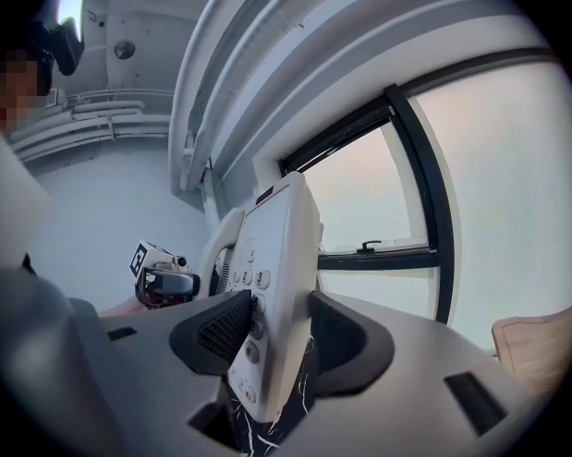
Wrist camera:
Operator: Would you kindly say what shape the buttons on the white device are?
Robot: Round
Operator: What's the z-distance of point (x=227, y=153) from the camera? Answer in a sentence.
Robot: As far as I can tell, point (x=227, y=153) is 44.6 in from the camera.
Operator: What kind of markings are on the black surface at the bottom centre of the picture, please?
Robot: White, marble-like veins
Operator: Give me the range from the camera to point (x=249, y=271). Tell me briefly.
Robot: Looking through the camera, point (x=249, y=271) is about 4.3 in away.
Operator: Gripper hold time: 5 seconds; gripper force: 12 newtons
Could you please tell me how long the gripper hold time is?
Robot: The gripper hold time is 5 seconds.
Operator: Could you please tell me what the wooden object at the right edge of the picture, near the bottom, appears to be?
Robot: Part of a wooden chair
